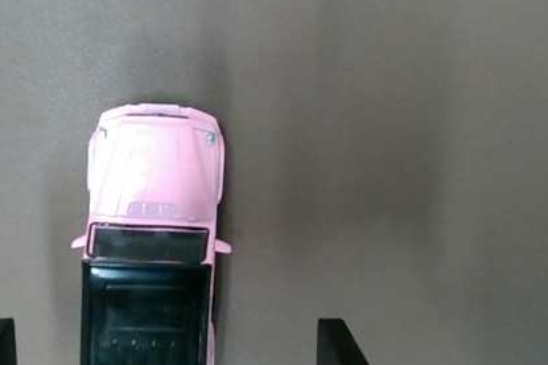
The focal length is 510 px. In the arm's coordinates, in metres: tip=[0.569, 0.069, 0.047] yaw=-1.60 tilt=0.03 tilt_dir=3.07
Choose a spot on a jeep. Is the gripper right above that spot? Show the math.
Jeep: at (152, 269)
Going straight down, the gripper lands at: (167, 326)
Gap right in the image ≈ -0.005 m
Gap up in the image ≈ 0.019 m
Image right, in the arm's axes = (cos(yaw), sin(yaw)) = (cos(-1.60), sin(-1.60)) = (-0.029, -1.000)
Image up, in the arm's axes = (-sin(yaw), cos(yaw)) = (1.000, -0.029)
Move = gap right · image right + gap up · image up = -0.005 · (-0.029, -1.000) + 0.019 · (1.000, -0.029) = (0.019, 0.004) m
Target = tip + move = (0.569, 0.069) + (0.019, 0.004) = (0.588, 0.073) m
Length of the move = √(0.019² + 0.004²) = 0.019 m
Lined up (within 0.02 m)? 0.019 < 0.02, so yes
